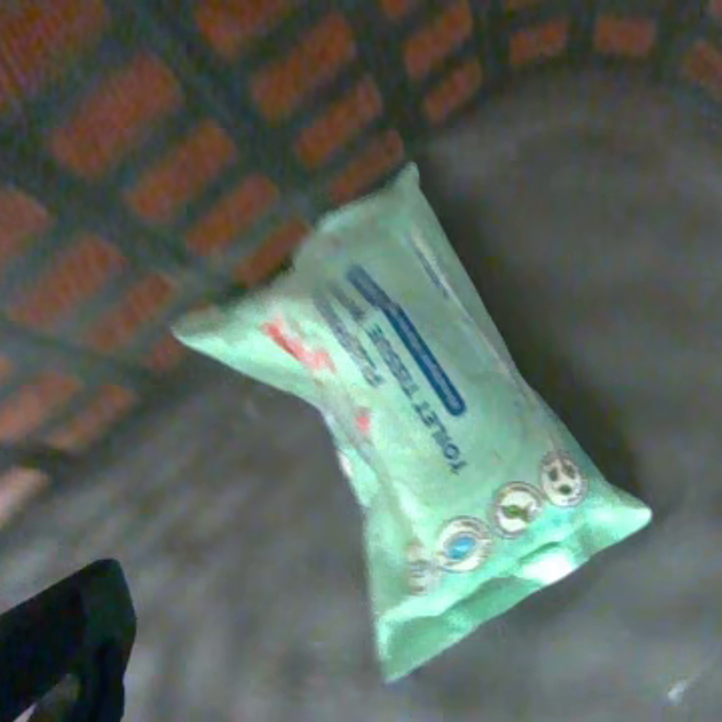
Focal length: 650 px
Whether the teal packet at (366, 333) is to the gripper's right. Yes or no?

No.

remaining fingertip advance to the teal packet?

Roughly 3.2 in ahead of the tips.

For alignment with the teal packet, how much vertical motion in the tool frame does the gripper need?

0.2 in up.

